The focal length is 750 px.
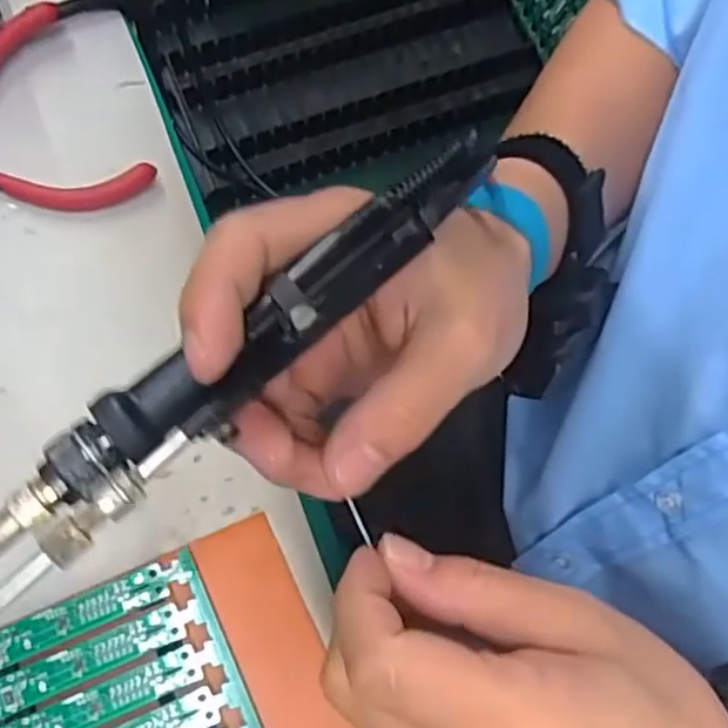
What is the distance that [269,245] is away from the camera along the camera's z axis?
0.209 meters

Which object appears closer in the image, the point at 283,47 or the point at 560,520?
the point at 560,520

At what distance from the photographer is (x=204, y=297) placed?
0.196 meters

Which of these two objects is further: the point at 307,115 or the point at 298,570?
the point at 307,115

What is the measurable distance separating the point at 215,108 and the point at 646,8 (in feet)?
1.330

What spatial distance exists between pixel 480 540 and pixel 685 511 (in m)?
0.139

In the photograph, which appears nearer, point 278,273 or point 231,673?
point 278,273

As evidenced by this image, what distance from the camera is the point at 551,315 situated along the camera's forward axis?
13.29 inches

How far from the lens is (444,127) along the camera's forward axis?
2.232 feet

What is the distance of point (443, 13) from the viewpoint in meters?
0.715

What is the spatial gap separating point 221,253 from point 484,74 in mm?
554

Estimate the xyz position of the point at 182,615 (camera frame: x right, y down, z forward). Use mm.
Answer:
(-70, 97, 276)

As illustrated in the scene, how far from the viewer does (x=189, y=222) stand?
1.133 ft

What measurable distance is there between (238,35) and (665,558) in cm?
54.5

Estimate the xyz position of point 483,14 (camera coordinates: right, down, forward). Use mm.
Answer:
(103, -309, 728)

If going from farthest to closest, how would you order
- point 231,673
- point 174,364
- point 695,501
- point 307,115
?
point 307,115
point 695,501
point 231,673
point 174,364

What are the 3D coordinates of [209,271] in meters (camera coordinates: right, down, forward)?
(-0.041, -0.024, 0.200)

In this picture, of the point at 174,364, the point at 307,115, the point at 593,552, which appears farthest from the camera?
the point at 307,115

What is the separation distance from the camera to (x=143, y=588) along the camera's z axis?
10.90 inches

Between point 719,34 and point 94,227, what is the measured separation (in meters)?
0.258

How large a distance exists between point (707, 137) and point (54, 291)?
0.890ft

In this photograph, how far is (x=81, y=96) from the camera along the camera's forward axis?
0.349 meters

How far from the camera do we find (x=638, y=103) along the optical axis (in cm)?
35.8
